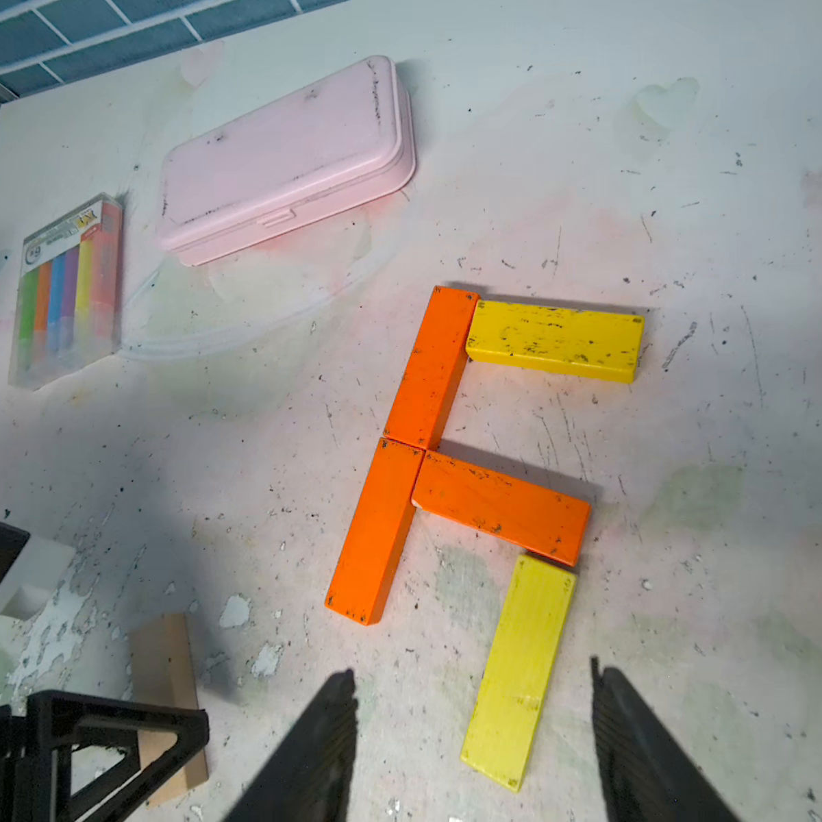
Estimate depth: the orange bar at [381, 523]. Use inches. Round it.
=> Roughly 10in.
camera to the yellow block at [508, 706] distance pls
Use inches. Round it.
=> 8in.
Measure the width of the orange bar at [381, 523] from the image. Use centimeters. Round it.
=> Maybe 3cm.
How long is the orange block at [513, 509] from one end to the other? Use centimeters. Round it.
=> around 9cm
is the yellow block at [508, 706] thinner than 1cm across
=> no
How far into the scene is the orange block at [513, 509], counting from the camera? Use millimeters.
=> That's 231mm.
